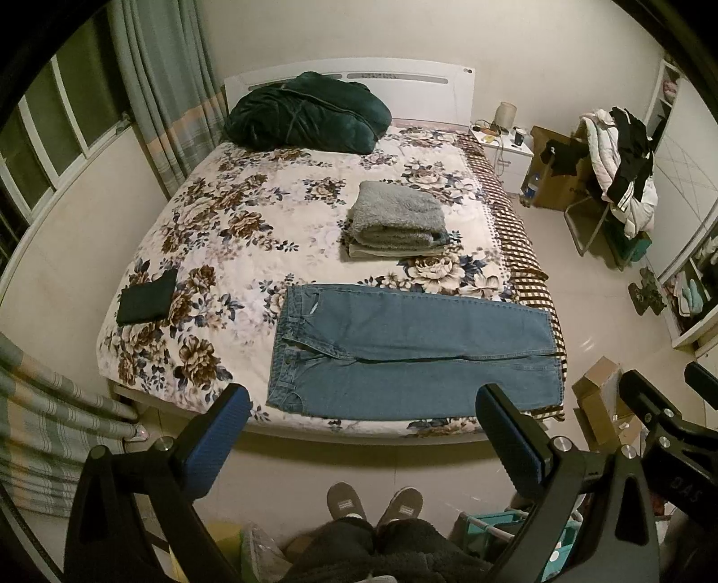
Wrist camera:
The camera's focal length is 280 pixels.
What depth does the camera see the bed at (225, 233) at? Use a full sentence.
The estimated depth of the bed at (225, 233) from the camera is 101.5cm.

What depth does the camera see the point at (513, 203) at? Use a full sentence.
The estimated depth of the point at (513, 203) from the camera is 204.3cm.

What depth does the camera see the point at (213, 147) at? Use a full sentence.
The estimated depth of the point at (213, 147) from the camera is 162.2cm.

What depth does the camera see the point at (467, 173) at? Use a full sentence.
The estimated depth of the point at (467, 173) from the camera is 127.2cm.

